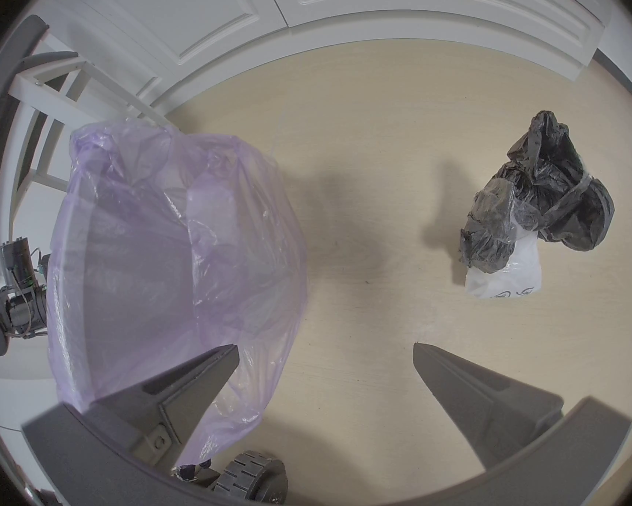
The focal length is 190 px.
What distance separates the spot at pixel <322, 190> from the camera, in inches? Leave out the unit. 10.9
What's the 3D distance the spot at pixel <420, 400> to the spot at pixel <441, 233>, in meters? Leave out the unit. 0.217
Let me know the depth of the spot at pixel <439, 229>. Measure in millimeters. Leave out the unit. 215
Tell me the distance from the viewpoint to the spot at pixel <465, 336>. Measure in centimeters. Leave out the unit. 18.4
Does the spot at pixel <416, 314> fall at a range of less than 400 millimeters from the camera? yes
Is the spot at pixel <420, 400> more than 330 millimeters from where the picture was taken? no
